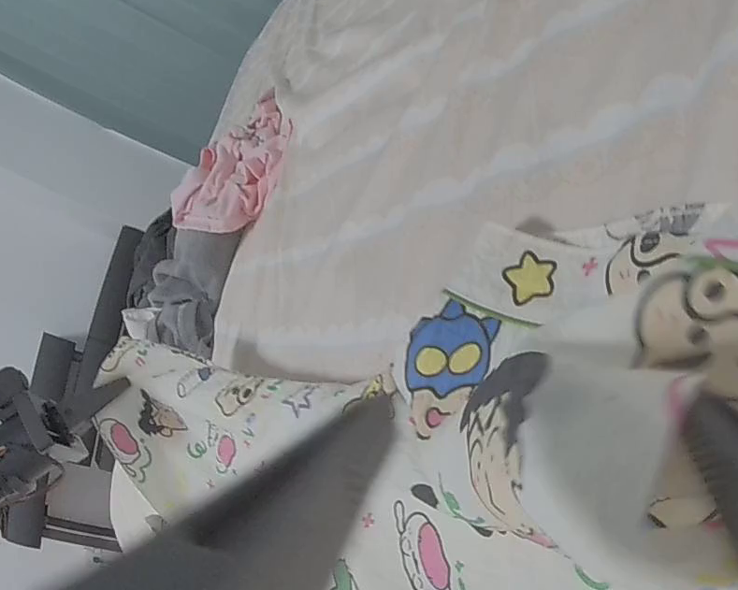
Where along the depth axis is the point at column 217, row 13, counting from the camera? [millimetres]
Estimated at 1619 millimetres.
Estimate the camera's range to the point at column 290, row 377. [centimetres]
I'd estimate 39.3 centimetres.
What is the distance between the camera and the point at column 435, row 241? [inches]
I'd estimate 10.7 inches.
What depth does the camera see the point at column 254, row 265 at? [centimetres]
56.7 centimetres, roughly.
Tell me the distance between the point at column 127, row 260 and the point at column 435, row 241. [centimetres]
The distance is about 266.9 centimetres.
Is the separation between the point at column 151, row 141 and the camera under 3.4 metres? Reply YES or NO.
YES
